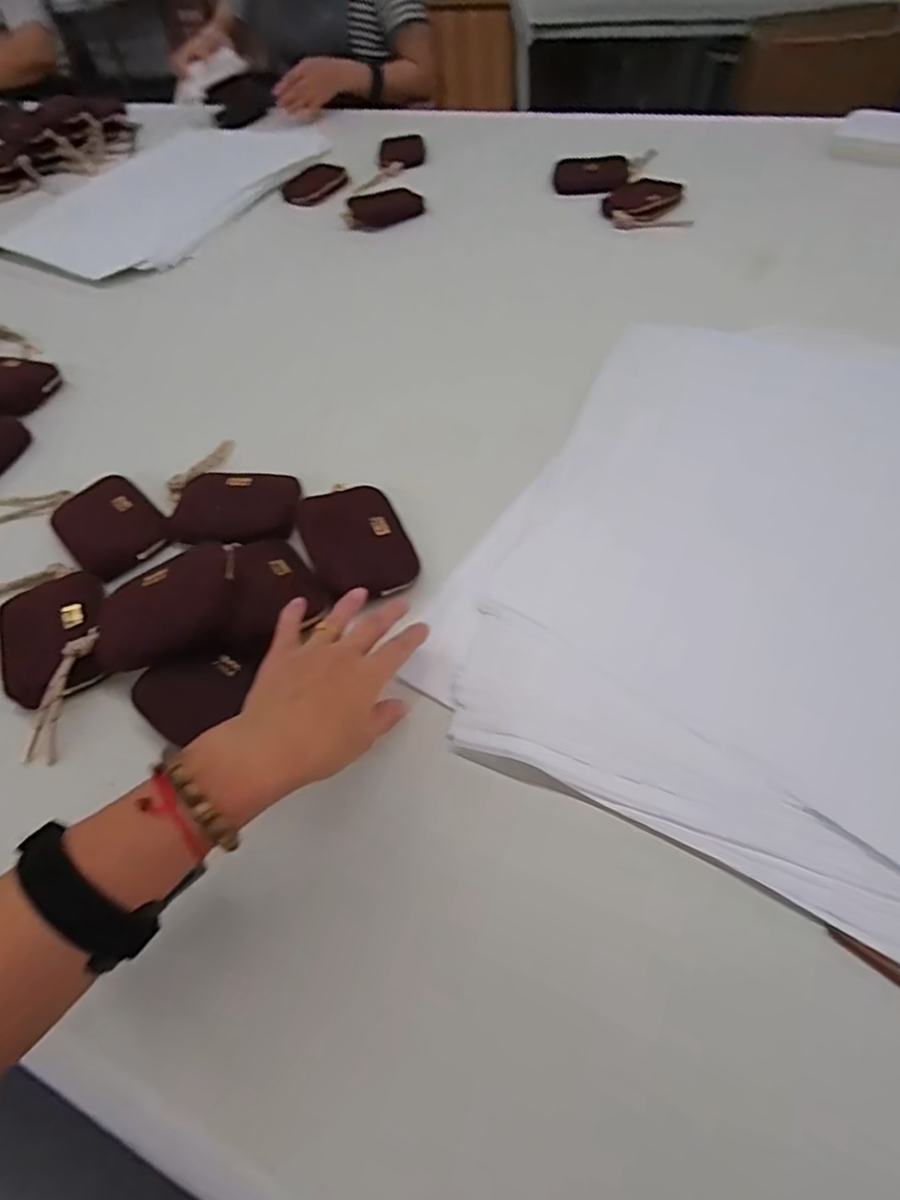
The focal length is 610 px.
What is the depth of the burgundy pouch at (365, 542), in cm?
51.2
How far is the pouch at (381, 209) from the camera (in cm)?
91.0
